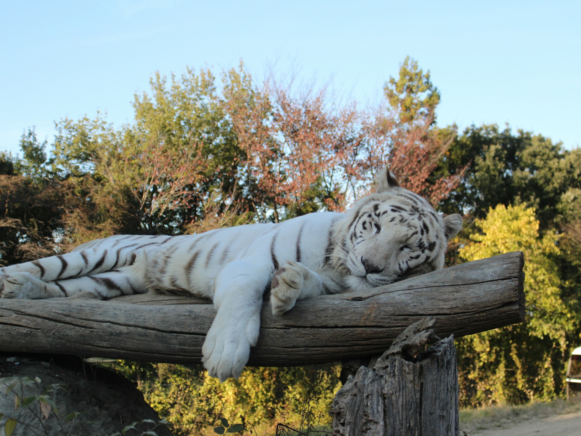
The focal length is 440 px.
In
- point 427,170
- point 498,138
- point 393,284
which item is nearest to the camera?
point 393,284

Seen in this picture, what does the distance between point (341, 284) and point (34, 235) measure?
10.3 meters

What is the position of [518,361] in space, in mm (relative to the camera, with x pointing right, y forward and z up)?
(5421, 10481, -3409)

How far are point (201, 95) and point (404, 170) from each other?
6.84m

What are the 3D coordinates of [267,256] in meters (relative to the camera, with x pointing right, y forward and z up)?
(-0.14, 2.56, -0.22)

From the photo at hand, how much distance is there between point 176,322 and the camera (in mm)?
2257

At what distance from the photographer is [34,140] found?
43.4 feet

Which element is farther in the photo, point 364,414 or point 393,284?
point 393,284

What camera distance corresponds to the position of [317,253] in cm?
264

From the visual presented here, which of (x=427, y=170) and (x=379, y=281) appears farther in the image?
(x=427, y=170)

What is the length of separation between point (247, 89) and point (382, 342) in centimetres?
1234

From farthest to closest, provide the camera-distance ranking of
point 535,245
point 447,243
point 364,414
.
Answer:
1. point 535,245
2. point 447,243
3. point 364,414

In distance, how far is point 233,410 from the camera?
313 inches

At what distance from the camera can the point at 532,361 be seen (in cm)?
1077

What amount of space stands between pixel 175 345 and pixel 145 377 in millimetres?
6059

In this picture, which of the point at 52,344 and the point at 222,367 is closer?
the point at 222,367

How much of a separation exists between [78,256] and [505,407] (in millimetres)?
9561

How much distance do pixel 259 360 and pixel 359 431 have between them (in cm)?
61

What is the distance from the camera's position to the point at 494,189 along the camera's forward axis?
570 inches

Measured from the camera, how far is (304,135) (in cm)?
1132

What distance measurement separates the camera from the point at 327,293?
2537 mm

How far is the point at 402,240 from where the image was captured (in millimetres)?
2415

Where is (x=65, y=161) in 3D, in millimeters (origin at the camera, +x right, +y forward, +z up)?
(-6672, 13010, 1688)
